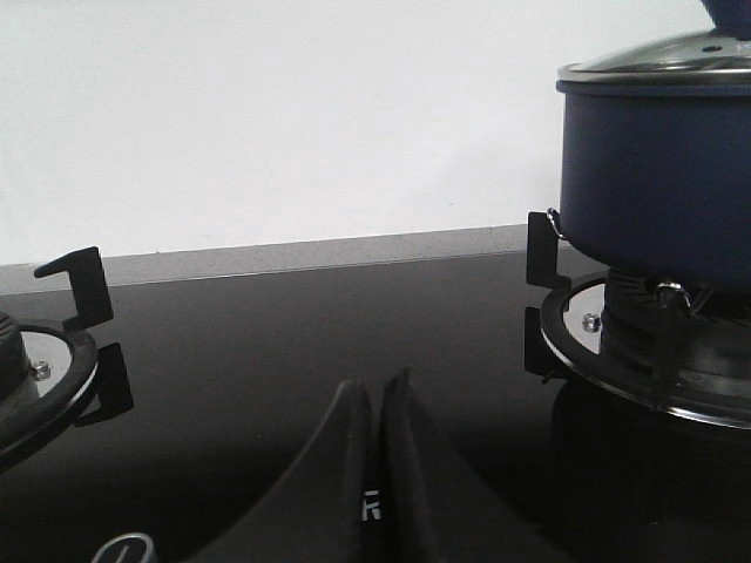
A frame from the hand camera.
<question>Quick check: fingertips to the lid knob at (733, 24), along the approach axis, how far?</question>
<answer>0.191 m from the fingertips.</answer>
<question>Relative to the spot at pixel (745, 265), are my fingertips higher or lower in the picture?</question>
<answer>In the picture, the fingertips appear lower than the spot at pixel (745, 265).</answer>
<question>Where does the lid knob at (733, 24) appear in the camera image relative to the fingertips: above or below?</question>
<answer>The lid knob at (733, 24) appears above the fingertips in the camera image.</answer>
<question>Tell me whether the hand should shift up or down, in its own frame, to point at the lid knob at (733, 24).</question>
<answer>Shift up.</answer>
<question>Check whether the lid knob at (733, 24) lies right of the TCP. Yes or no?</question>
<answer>Yes</answer>
